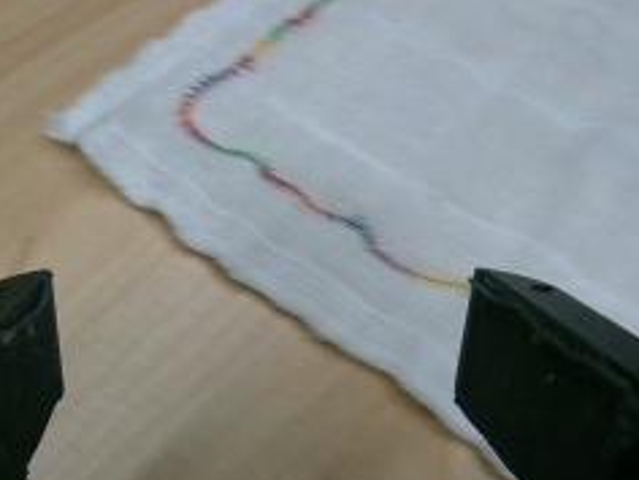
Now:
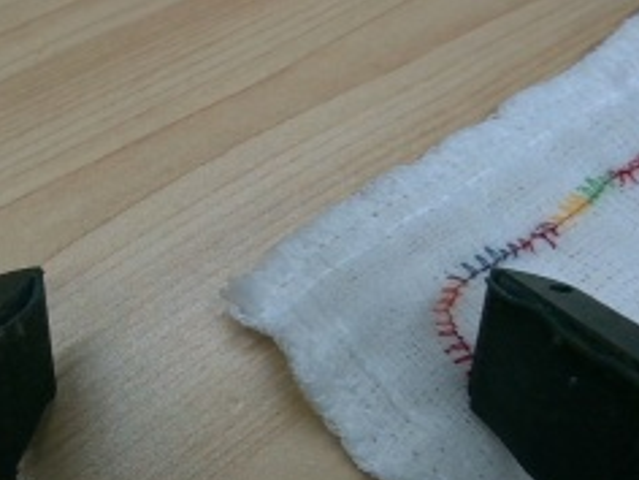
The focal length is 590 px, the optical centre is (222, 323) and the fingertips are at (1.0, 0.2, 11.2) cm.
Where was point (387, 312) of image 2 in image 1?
[147, 120]
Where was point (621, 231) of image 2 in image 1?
[292, 54]
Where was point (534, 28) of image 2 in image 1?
out of view
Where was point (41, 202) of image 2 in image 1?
out of view
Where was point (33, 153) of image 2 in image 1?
out of view
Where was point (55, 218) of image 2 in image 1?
out of view
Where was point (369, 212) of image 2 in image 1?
[136, 70]
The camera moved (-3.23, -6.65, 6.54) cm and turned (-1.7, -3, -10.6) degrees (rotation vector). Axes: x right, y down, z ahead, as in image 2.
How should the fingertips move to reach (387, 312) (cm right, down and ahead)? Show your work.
In image 1: (147, 120)
Lens distortion: small
With the camera's turn undone = (147, 120) rotated by (1.7, 3, 10.6) degrees = (218, 93)
Shift in y = 93 - 312 = -219 px
Pixels from centre = 93 - 323 = -230 px
Depth = (focal length · move down - pixels from centre · move ahead) / shift = (590 · (-6.65) - (-230) · 6.54) / (-219) = (-3923.5 - (-1504.2)) / (-219) = -2419.3 / (-219) = 11.0 cm
Right of the camera = (x - centre x) · depth / focal length = (387 - 222) · 11.0 / 590 = 3.1 cm
Down from the camera = (y - centre y) · depth / focal length = (312 - 323) · 11.0 / 590 = -0.2 cm
From the fingertips = (right, down, depth) - fingertips = (3.1, -0.2, 11.0) - (1.0, 0.2, 11.2) = (2.1, -0.4, -0.2) cm
Between the fingers? maybe
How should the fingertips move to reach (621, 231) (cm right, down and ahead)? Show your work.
In image 1: (292, 54)
Lens distortion: small
With the camera's turn undone = (292, 54) rotated by (1.7, 3, 10.6) degrees = (376, 51)
Shift in x = 376 - 621 = -245 px
Pixels from centre = 376 - 222 = 154 px
Depth = (focal length · move right - pixels from centre · move ahead) / shift = (590 · (-3.23) - 154 · 6.54) / (-245) = (-1905.7 - 1007.16) / (-245) = -2912.86 / (-245) = 11.9 cm
Right of the camera = (x - centre x) · depth / focal length = (621 - 222) · 11.9 / 590 = 8.0 cm
Down from the camera = (y - centre y) · depth / focal length = (231 - 323) · 11.9 / 590 = -1.9 cm
From the fingertips = (right, down, depth) - fingertips = (8.0, -1.9, 11.9) - (1.0, 0.2, 11.2) = (7.0, -2.1, 0.7) cm
Between the fingers? no
